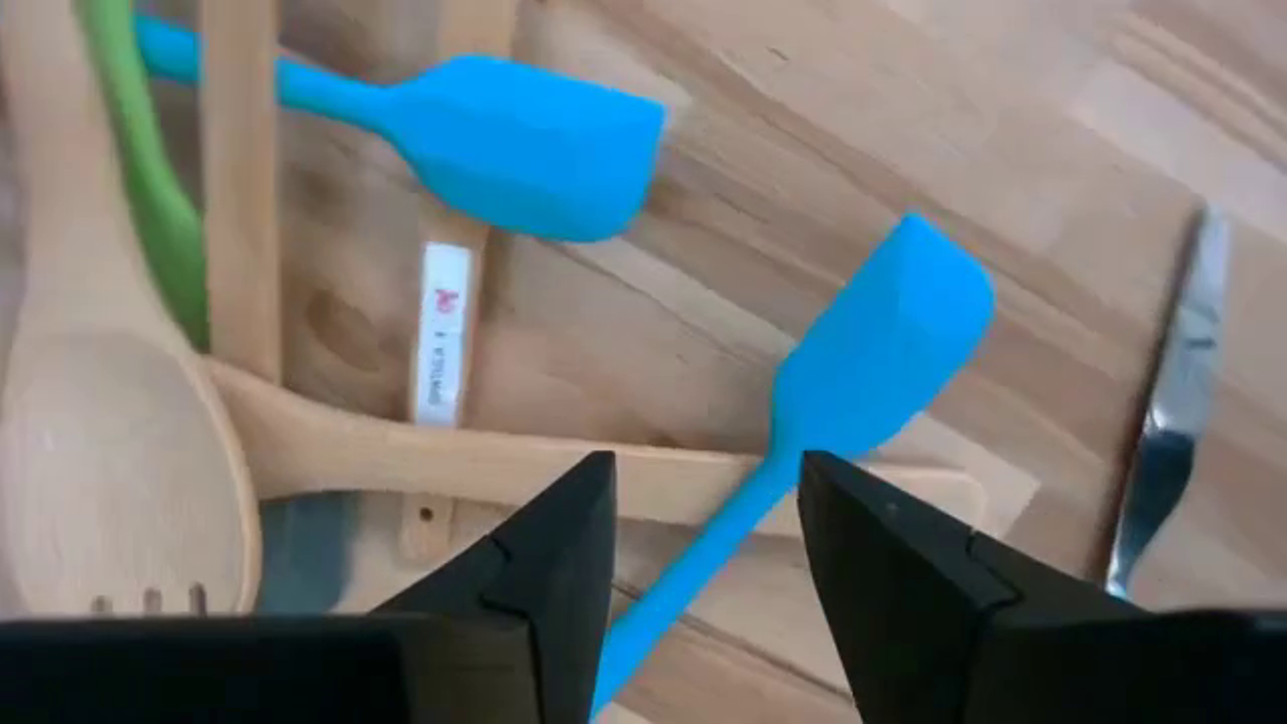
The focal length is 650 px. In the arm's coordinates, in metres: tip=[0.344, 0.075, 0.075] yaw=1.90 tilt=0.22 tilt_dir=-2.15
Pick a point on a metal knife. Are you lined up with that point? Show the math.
Metal knife: at (1177, 383)
Where the gripper would land: (731, 375)
Gap right in the image: about 0.126 m
Gap up in the image: about 0.000 m
Image right, in the arm's axes = (cos(yaw), sin(yaw)) = (cos(1.90), sin(1.90)) = (-0.323, 0.946)
Image up, in the arm's axes = (-sin(yaw), cos(yaw)) = (-0.946, -0.323)
Move = gap right * image right + gap up * image up = 0.126 * (-0.323, 0.946) + 0.000 * (-0.946, -0.323) = (-0.041, 0.119) m
New position = tip + move = (0.344, 0.075) + (-0.041, 0.119) = (0.303, 0.194) m
Length of the move = sqrt((-0.041)^2 + 0.119^2) = 0.126 m
Lined up (within 0.02 m)? 0.126 >= 0.02, so no
